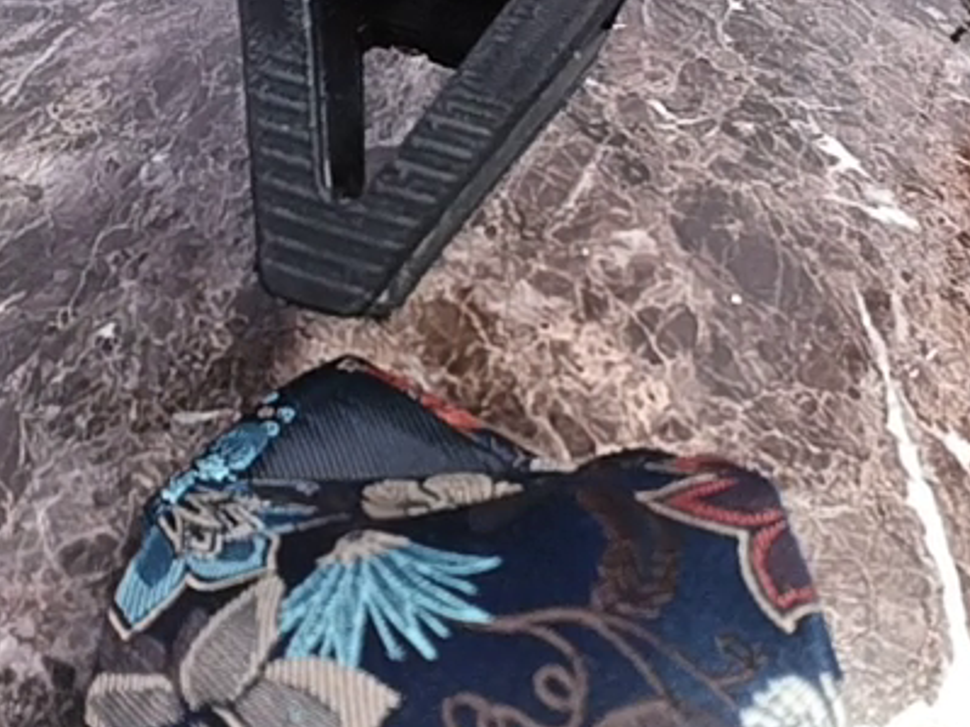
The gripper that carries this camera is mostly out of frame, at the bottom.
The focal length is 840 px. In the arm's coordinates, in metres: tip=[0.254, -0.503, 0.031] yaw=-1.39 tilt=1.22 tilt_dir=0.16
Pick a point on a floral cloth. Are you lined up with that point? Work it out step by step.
Floral cloth: at (397, 640)
Spot straight below the gripper: (481, 722)
Gap right in the picture ≈ -0.009 m
Gap up in the picture ≈ -0.008 m (as if seen from straight overhead; perspective puts the point's pixel above the landing spot)
Picture right, in the arm's axes = (cos(yaw), sin(yaw)) = (cos(-1.39), sin(-1.39)) = (0.180, -0.984)
Picture up, in the arm's axes = (-sin(yaw), cos(yaw)) = (0.984, 0.180)
Move = gap right * picture right + gap up * picture up = -0.009 * (0.180, -0.984) + (-0.008) * (0.984, 0.180) = (-0.009, 0.007) m
Goal = tip + move = (0.254, -0.503) + (-0.009, 0.007) = (0.245, -0.496) m
Distance to move = sqrt((-0.009)^2 + 0.007^2) = 0.011 m
Lined up (within 0.02 m)? 0.011 < 0.02, so yes
